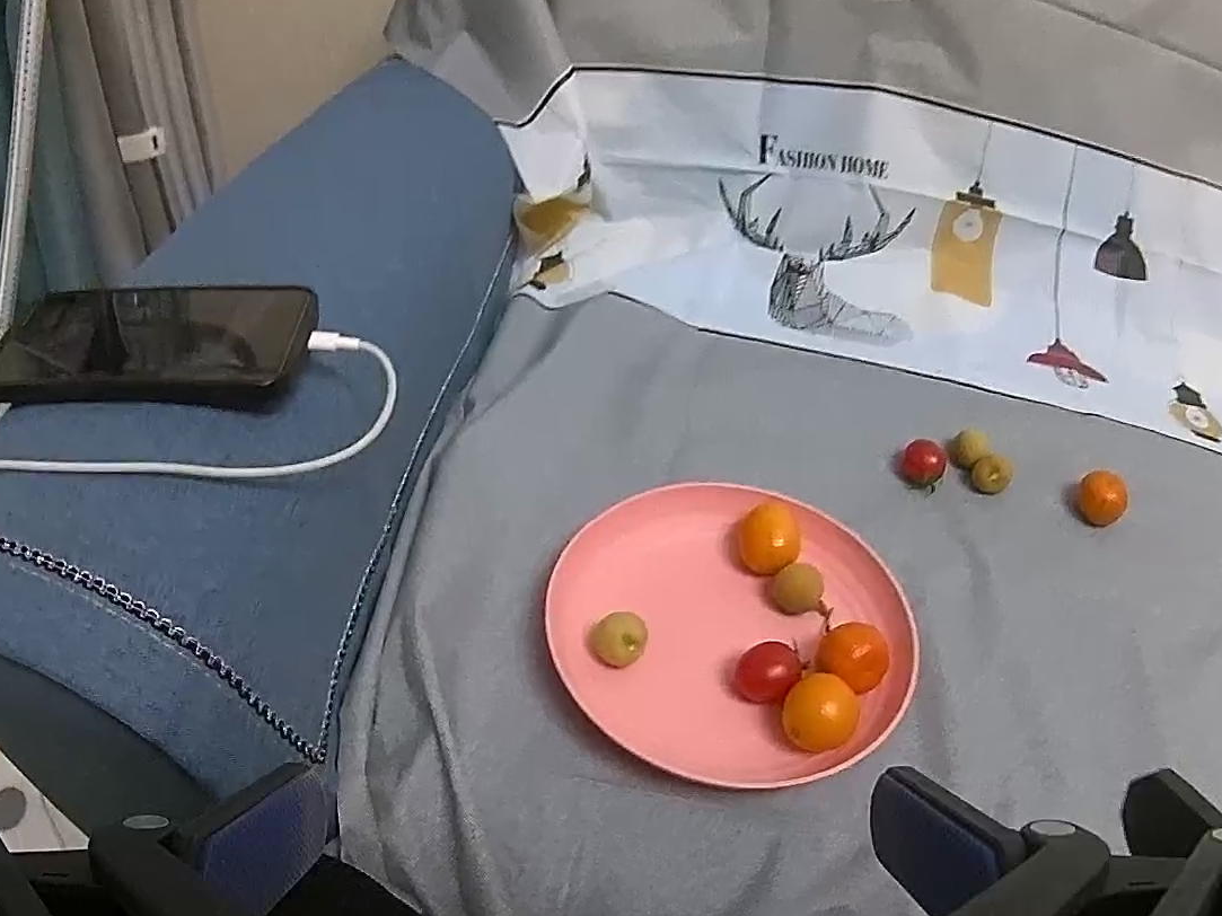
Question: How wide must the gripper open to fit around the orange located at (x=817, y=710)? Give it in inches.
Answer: That'd be about 1.5 inches.

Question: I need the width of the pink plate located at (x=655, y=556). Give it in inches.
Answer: It measures about 7.7 inches.

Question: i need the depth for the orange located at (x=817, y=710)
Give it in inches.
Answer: The depth is 15.1 inches.

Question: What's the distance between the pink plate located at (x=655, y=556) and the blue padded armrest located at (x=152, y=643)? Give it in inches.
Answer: 11.2 inches

